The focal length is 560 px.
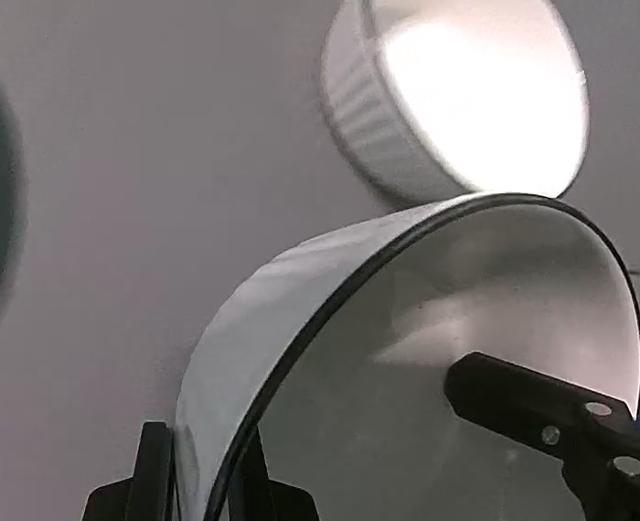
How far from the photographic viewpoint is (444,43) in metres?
0.236

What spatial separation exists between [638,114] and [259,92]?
0.980 feet

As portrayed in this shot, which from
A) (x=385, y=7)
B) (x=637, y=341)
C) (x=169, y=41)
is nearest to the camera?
(x=637, y=341)

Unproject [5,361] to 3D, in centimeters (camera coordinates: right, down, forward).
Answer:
(-10.4, 3.3, 16.3)

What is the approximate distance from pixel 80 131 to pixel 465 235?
13.2 centimetres

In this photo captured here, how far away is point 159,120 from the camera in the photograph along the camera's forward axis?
0.193 metres

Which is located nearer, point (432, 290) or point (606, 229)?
point (432, 290)

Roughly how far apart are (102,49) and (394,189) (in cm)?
12.8

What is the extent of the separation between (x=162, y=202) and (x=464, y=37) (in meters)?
0.151

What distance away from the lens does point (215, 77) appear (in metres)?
0.204

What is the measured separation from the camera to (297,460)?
0.148 meters

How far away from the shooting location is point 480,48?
8.98 inches

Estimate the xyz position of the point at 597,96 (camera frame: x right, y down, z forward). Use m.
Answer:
(0.187, -0.107, 0.325)

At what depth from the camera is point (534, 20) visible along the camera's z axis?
210 millimetres

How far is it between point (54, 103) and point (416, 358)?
0.485 feet

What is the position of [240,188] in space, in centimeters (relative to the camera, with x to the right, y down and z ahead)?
(-2.9, -2.7, 20.6)

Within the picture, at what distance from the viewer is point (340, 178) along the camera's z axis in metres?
0.227

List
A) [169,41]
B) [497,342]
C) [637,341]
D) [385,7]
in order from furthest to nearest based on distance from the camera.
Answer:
[385,7] > [169,41] > [497,342] > [637,341]

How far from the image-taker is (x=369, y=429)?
0.157 meters

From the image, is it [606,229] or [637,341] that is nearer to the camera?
[637,341]

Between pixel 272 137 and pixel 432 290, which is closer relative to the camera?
pixel 432 290

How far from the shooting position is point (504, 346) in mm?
162

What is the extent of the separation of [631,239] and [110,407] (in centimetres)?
32.8
